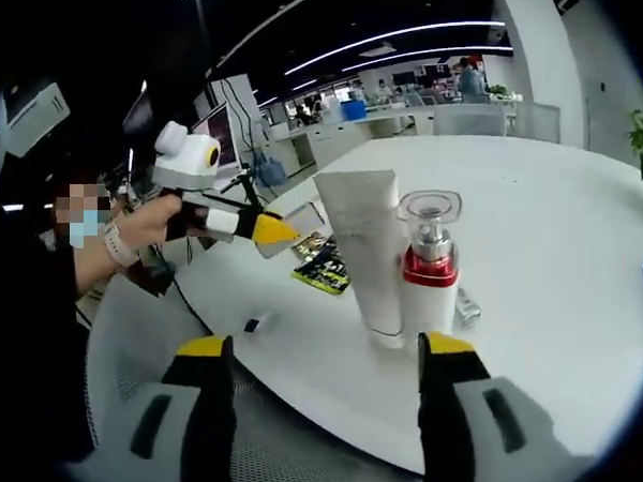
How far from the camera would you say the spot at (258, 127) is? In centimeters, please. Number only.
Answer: 341.6
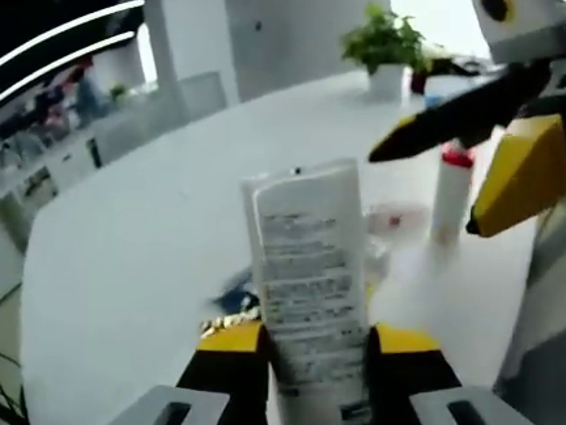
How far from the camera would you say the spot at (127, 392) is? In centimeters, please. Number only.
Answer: 21.8
